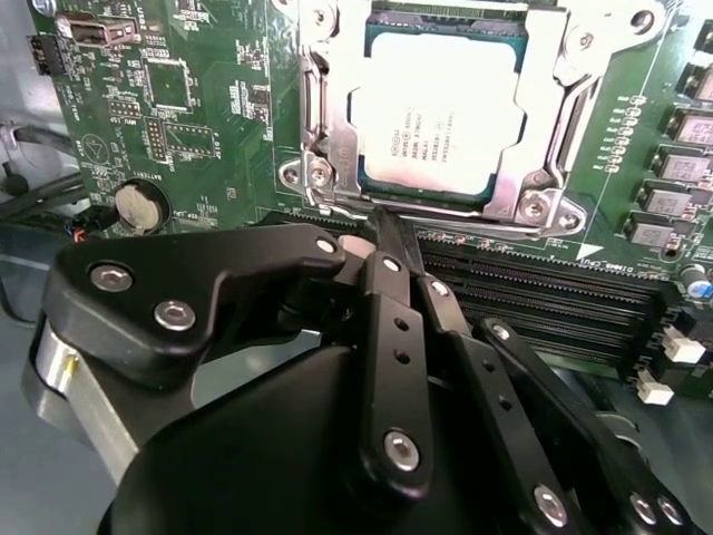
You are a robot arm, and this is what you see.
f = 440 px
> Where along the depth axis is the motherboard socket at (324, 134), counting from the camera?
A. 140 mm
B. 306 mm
A
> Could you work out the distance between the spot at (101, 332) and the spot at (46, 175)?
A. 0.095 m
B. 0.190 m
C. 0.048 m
B
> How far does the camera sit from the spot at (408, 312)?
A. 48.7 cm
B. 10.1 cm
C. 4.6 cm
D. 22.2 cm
B
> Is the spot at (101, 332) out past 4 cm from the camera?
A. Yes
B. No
A
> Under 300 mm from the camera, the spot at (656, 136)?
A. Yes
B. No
A
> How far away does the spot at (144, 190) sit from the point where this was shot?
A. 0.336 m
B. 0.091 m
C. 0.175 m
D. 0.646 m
C
